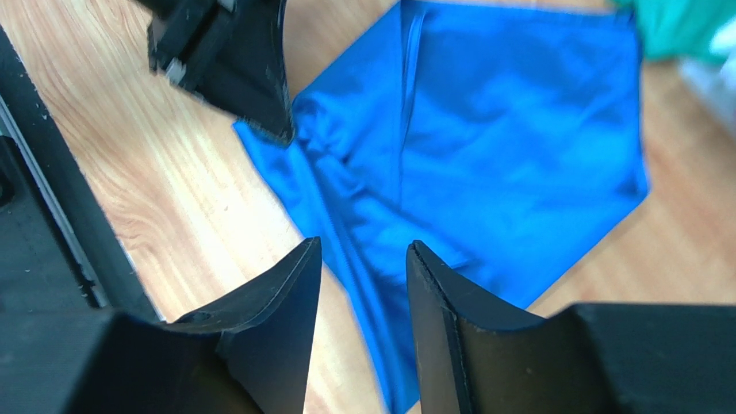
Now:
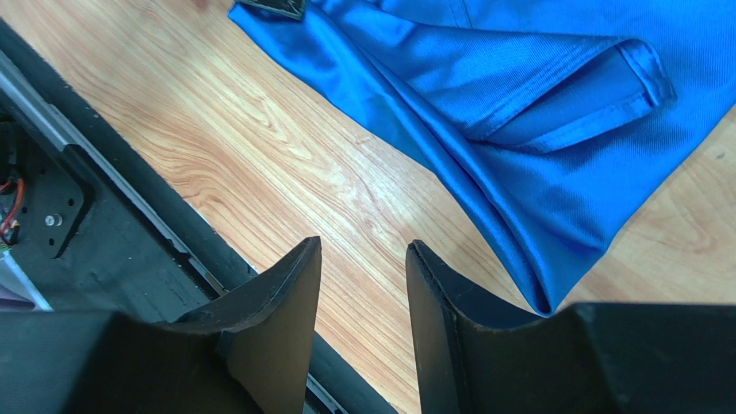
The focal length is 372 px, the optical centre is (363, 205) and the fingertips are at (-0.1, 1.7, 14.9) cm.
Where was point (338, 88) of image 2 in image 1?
[297, 207]
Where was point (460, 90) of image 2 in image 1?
[382, 248]
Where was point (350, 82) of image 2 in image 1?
[307, 207]
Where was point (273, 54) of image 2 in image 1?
[257, 164]
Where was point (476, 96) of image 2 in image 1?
[387, 257]
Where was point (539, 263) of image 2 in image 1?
[397, 380]
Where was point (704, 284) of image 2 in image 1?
out of view
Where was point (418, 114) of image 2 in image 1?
[349, 253]
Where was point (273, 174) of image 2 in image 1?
[213, 249]
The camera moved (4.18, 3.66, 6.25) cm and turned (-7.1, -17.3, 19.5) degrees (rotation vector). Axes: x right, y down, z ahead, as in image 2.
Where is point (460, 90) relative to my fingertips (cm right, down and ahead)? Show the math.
Same point in image 1: (382, 248)
Lens distortion: small
Without the rotation = (382, 248) rotated by (7.1, 17.3, -19.5) degrees = (504, 174)
Shift in y = 174 - 90 = 84 px
Pixels from centre = 174 - 205 = -31 px
Depth = (focal length * move down - pixels from centre * move ahead) / shift = (372 * 3.66 - (-31) * 6.25) / 84 = (1361.52 - (-193.75)) / 84 = 1555.27 / 84 = 18.5 cm
Right of the camera = (x - centre x) * depth / focal length = (460 - 363) * 18.5 / 372 = 4.8 cm
Down from the camera = (y - centre y) * depth / focal length = (90 - 205) * 18.5 / 372 = -5.7 cm
Offset = (right, down, depth) - fingertips = (4.8, -5.7, 18.5) - (-0.1, 1.7, 14.9) = (4.9, -7.4, 3.6) cm
Between the fingers? no
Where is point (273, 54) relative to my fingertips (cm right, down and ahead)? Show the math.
Same point in image 1: (257, 164)
Lens distortion: small
Without the rotation = (257, 164) rotated by (7.1, 17.3, -19.5) degrees = (354, 138)
Shift in y = 138 - 54 = 84 px
Pixels from centre = 138 - 205 = -67 px
Depth = (focal length * move down - pixels from centre * move ahead) / shift = (372 * 3.66 - (-67) * 6.25) / 84 = (1361.52 - (-418.75)) / 84 = 1780.27 / 84 = 21.2 cm
Right of the camera = (x - centre x) * depth / focal length = (273 - 363) * 21.2 / 372 = -5.1 cm
Down from the camera = (y - centre y) * depth / focal length = (54 - 205) * 21.2 / 372 = -8.6 cm
Offset = (right, down, depth) - fingertips = (-5.1, -8.6, 21.2) - (-0.1, 1.7, 14.9) = (-5.0, -10.3, 6.3) cm
Between the fingers? no
